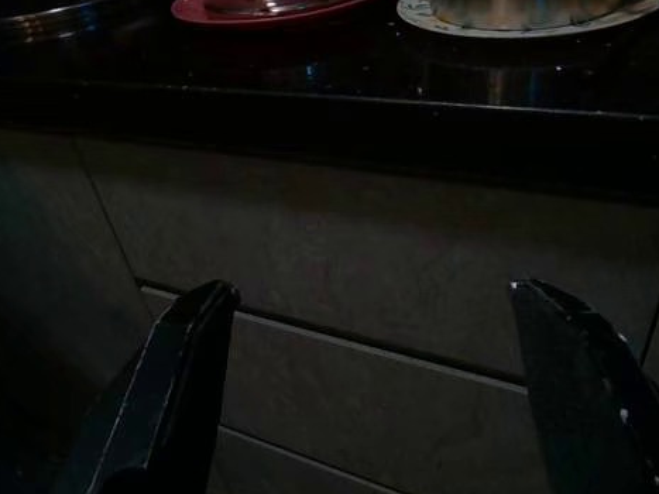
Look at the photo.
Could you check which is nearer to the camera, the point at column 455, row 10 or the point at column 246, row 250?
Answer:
the point at column 455, row 10
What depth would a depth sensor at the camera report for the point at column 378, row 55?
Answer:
38.7 cm
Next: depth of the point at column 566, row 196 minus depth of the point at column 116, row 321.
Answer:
-36.3 cm
